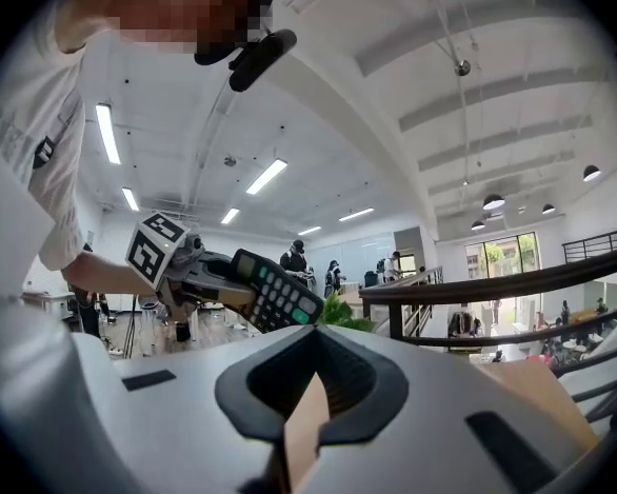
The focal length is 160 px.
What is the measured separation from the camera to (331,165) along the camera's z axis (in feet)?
12.058

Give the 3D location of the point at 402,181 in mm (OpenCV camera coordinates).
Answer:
(1181, -829, 1745)

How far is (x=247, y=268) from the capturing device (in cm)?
22.1

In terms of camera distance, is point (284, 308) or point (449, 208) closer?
point (284, 308)

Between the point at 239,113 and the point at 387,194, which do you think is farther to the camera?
the point at 387,194

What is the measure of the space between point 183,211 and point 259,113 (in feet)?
13.751

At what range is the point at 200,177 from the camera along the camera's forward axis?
129.06 inches

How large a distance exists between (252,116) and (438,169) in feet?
15.250

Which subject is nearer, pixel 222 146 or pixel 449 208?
pixel 222 146

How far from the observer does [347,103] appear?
831mm

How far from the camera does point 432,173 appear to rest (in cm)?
356.8

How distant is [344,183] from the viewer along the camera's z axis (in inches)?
175.41

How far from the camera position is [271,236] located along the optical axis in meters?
6.933

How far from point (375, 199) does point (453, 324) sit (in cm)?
663.6

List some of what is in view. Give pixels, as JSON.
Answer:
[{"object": "dark railing", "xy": [501, 287]}]

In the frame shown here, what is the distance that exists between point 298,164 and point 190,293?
3.985m

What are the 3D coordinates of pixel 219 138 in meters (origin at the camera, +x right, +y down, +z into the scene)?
(-1.722, -2.072, 2.513)

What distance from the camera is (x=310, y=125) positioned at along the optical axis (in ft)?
8.228
